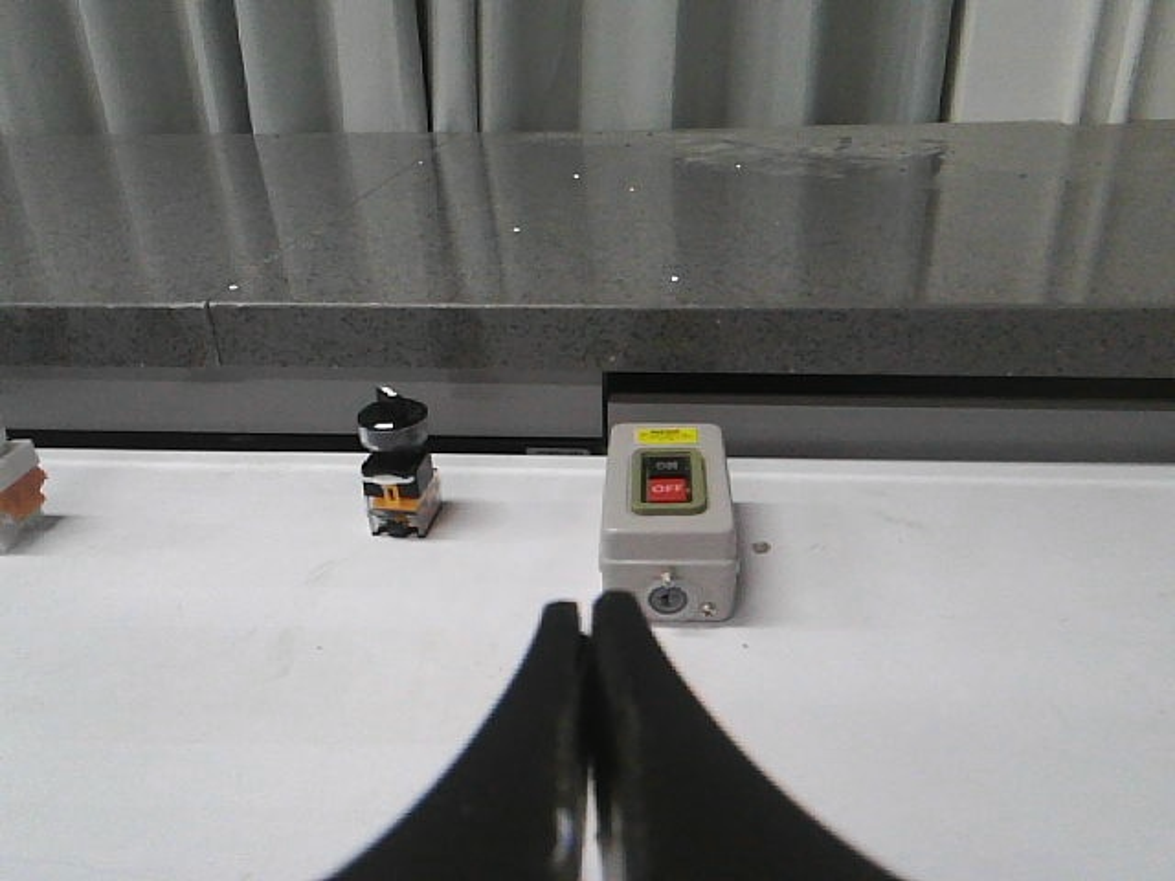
the grey control box measured width ... 5.5 cm
